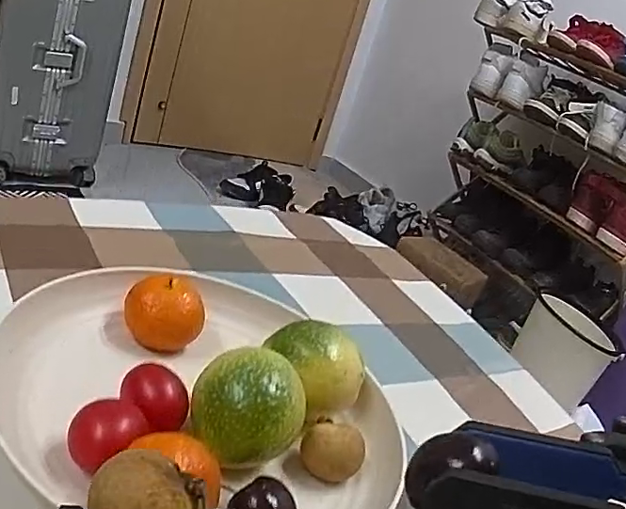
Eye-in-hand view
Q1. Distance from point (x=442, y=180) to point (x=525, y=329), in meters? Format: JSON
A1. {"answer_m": 1.04}

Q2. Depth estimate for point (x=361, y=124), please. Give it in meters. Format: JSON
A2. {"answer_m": 2.86}

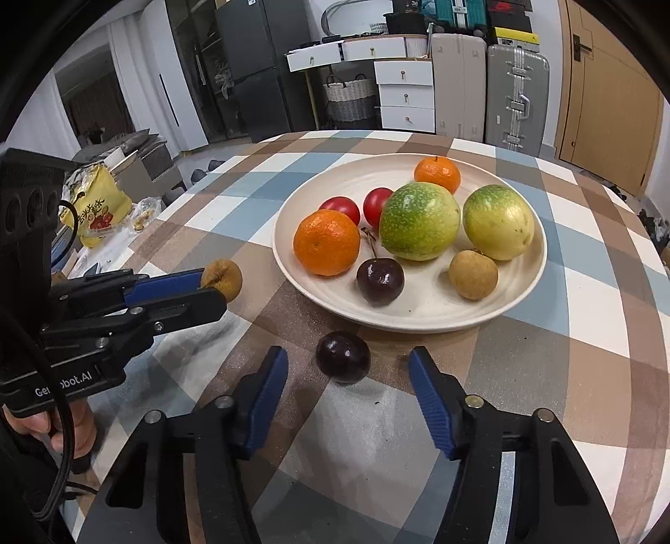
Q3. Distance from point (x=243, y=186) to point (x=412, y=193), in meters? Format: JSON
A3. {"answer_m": 0.27}

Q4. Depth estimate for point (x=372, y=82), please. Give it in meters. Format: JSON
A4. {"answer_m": 1.42}

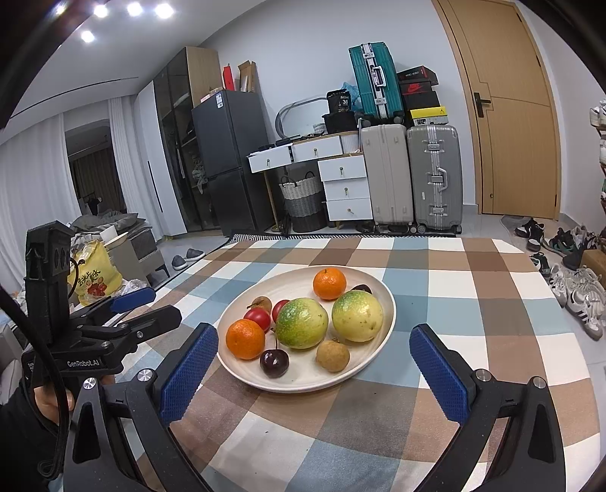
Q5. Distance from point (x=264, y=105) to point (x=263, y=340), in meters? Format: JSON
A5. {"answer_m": 2.72}

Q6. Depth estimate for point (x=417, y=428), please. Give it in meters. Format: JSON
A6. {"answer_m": 0.14}

